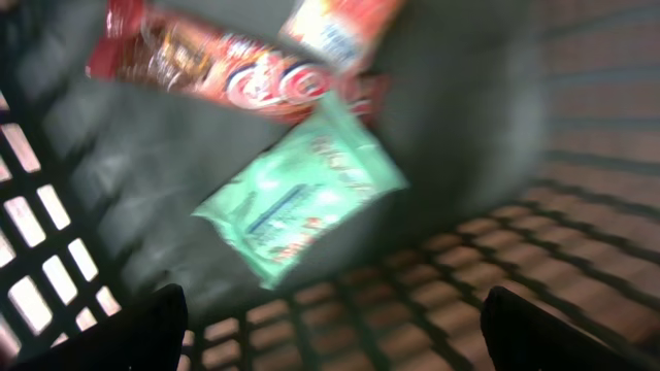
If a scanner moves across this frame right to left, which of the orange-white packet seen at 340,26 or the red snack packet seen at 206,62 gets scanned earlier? the orange-white packet
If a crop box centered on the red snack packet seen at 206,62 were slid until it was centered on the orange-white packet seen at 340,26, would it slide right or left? right
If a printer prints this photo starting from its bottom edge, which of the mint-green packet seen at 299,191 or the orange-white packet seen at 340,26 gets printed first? the mint-green packet
